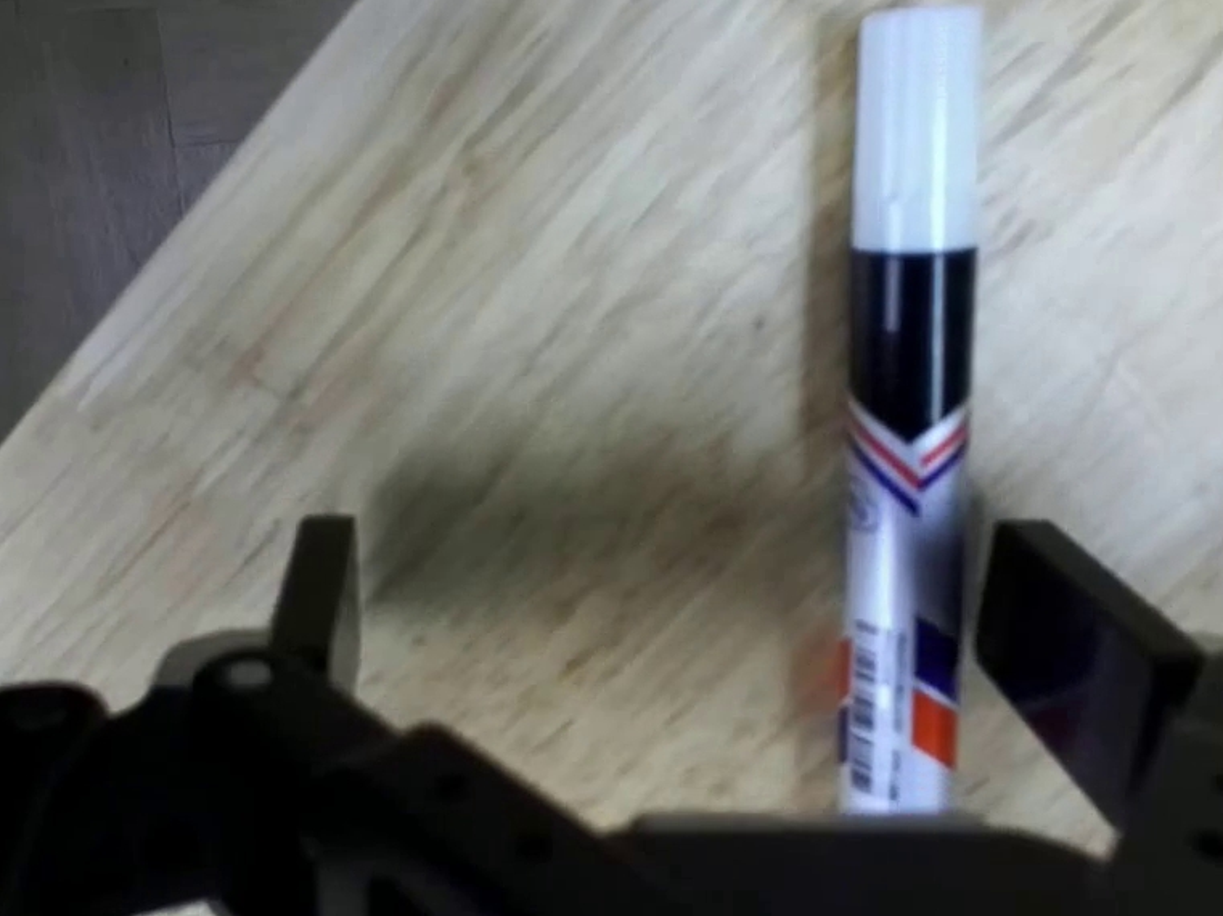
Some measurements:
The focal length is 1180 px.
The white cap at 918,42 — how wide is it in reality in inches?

0.5 inches

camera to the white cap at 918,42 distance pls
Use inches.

5.4 inches

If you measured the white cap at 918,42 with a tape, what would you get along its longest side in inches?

1.1 inches

